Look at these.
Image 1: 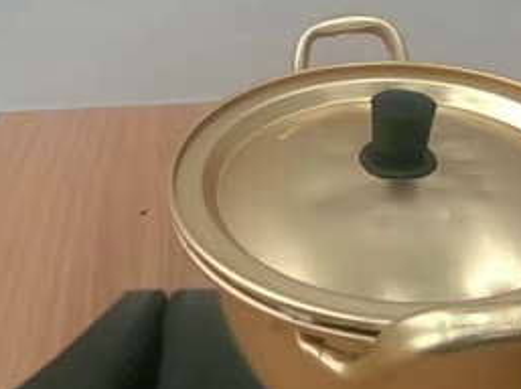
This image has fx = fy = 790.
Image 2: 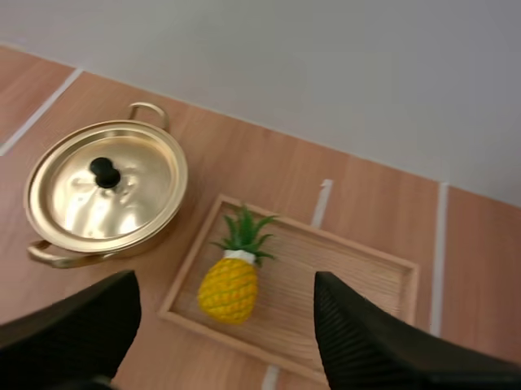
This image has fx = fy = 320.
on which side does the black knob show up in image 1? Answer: Right
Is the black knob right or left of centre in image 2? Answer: Left
